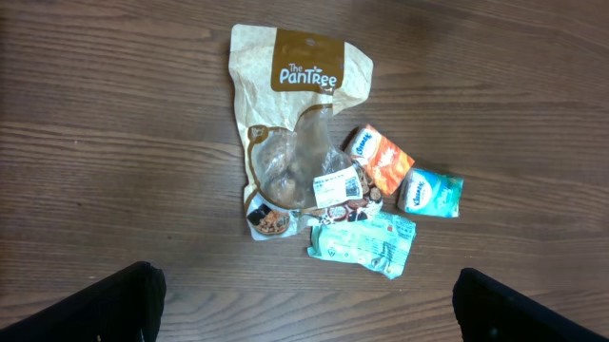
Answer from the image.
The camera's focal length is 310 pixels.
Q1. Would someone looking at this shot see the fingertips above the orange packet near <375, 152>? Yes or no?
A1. No.

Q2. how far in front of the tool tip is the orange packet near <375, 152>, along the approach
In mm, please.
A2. I'd say 251 mm.

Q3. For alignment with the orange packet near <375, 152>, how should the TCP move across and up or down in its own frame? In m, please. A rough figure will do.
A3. The alignment correction needed for the orange packet near <375, 152> in the tool frame is 0.08 m to the right and 0.06 m down.

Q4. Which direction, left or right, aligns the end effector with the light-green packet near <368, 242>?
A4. Looks like right.

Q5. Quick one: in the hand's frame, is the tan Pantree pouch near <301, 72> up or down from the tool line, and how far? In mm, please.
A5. The TCP, moving up or down in gripper coordinates to center on the tan Pantree pouch near <301, 72>, needs to go 29 mm up.

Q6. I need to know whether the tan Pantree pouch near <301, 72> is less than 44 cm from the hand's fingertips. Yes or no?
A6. Yes

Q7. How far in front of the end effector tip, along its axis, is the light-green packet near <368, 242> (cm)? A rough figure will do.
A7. The light-green packet near <368, 242>: 20 cm.

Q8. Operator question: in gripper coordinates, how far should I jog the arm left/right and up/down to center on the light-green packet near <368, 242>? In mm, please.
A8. Move 71 mm to the right and 151 mm down.

